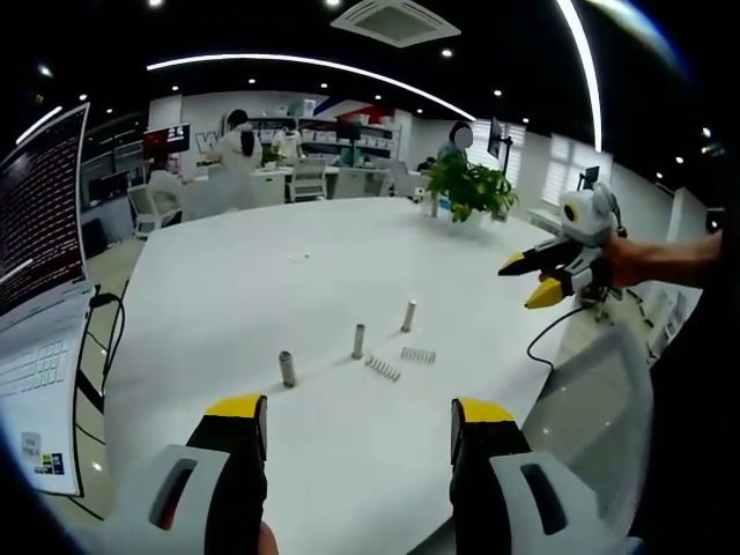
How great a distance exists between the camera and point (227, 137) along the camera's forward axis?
1.74 m

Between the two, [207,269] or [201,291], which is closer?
[201,291]

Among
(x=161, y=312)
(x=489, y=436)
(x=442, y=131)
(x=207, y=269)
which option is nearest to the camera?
(x=489, y=436)

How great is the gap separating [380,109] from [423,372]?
7.31 m

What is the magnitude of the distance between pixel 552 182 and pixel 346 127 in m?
4.46

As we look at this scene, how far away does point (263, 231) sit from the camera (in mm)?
760

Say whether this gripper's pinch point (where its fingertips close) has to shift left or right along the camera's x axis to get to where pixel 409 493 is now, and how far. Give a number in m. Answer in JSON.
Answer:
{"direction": "right", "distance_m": 0.043}

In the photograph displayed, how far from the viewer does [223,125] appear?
13.141ft

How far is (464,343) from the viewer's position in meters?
0.39

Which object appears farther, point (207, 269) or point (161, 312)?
point (207, 269)

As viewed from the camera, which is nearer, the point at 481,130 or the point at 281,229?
the point at 281,229

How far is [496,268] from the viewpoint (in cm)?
68.8

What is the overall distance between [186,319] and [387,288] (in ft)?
1.35

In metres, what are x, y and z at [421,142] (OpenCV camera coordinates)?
(1.714, -4.358, 6.261)

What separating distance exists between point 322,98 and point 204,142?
307.1 cm

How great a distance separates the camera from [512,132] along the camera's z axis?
4.16 m

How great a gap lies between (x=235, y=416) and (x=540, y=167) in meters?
6.19

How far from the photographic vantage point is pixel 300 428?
9.44 inches

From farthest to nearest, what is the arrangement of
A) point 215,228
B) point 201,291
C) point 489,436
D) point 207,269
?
point 215,228 → point 207,269 → point 201,291 → point 489,436

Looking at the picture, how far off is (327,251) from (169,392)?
0.52m

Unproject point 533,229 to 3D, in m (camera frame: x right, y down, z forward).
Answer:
(1.251, -0.434, 1.456)

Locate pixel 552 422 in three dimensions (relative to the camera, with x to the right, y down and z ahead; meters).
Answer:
(0.280, 0.200, 0.242)

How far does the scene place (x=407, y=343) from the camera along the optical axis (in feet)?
1.25

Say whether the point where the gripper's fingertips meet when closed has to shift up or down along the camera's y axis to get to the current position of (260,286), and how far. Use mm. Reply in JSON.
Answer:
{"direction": "up", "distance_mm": 63}

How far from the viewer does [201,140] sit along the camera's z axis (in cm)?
392.1

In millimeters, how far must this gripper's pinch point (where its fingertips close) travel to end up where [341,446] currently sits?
163

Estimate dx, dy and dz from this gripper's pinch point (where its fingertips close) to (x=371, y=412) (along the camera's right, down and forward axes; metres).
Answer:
(0.006, 0.092, 0.155)
